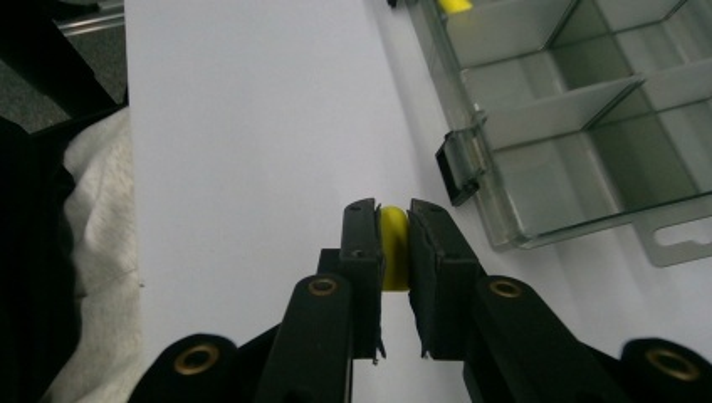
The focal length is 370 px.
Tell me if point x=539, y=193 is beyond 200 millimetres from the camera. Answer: No
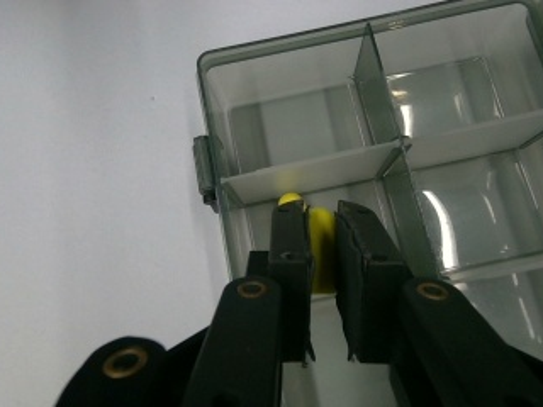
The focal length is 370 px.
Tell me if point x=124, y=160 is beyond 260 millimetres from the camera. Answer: No
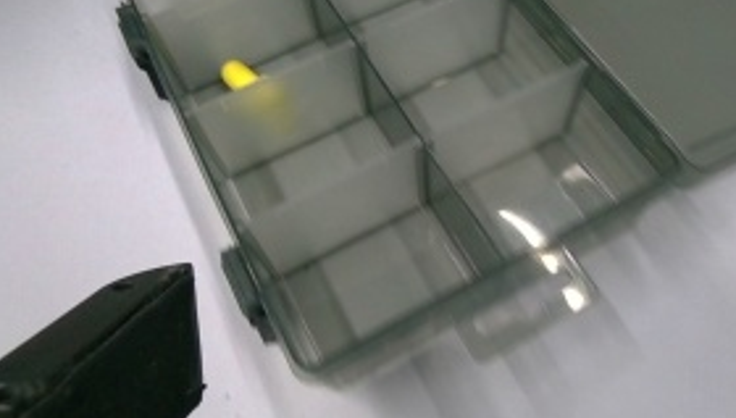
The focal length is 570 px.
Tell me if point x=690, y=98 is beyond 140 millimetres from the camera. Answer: Yes
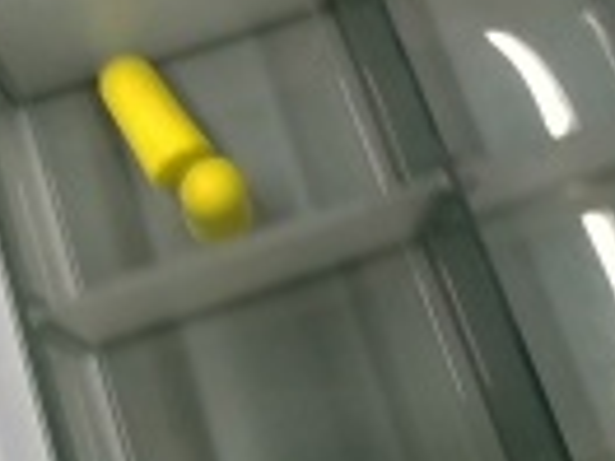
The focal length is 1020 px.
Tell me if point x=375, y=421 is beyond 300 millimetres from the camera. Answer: No
